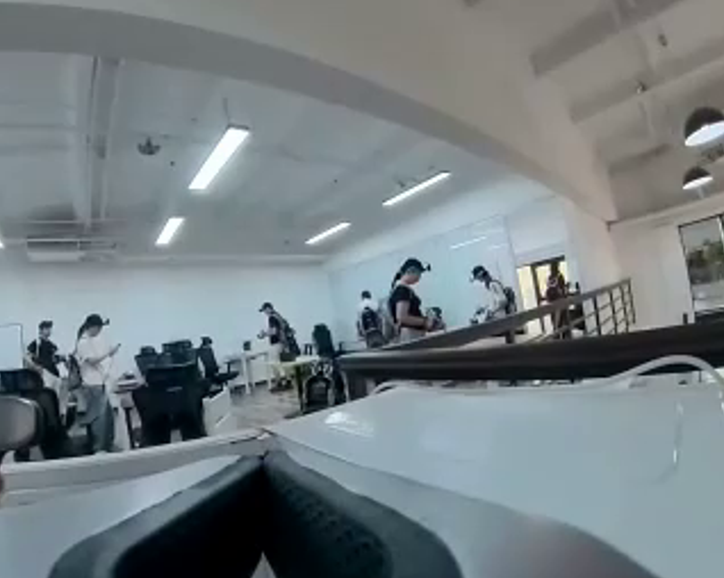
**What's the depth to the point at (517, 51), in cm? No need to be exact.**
Approximately 361 centimeters.

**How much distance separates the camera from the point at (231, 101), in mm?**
Roughly 3289 millimeters.

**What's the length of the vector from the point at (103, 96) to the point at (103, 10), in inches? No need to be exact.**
Estimated: 97 inches.

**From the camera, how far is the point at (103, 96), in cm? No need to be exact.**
Estimated at 235 centimeters.

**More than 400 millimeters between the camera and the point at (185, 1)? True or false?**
true

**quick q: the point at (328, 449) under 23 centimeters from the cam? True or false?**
false

